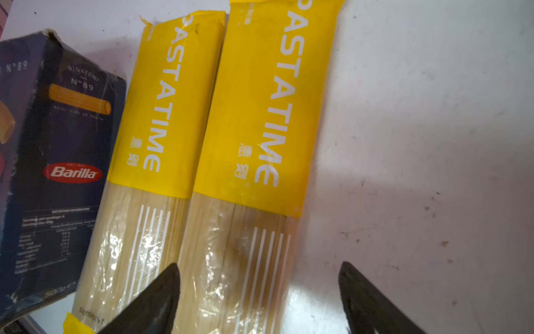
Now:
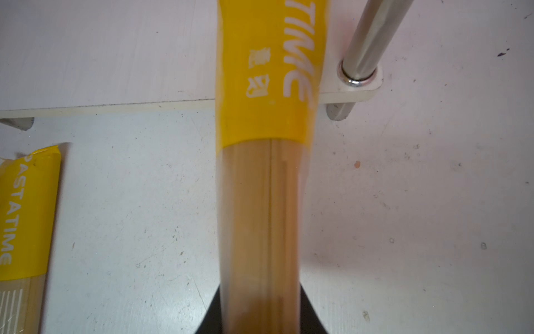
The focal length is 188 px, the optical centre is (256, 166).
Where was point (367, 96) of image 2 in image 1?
out of view
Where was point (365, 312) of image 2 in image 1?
out of view
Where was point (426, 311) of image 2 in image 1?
out of view
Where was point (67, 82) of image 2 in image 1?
out of view
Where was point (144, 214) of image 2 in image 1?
[370, 154]
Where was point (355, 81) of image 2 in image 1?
out of view
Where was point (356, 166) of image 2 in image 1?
out of view
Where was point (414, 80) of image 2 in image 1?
out of view
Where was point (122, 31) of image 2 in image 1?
out of view
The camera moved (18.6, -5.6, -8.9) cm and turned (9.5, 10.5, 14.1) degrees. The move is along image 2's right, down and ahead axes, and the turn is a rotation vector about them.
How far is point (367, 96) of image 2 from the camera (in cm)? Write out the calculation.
In image 1: out of view, so can't triangulate
Depth by eye ≈ 16.1 cm
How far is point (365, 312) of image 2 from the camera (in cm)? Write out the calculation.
In image 1: out of view, so can't triangulate
Depth by eye ≈ 17.6 cm
